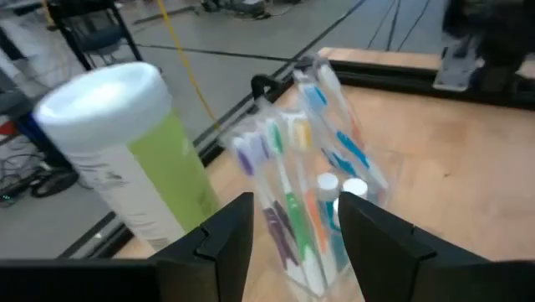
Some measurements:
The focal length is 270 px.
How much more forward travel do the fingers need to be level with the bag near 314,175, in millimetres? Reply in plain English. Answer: Approximately 117 millimeters.
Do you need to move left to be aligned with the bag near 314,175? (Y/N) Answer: N
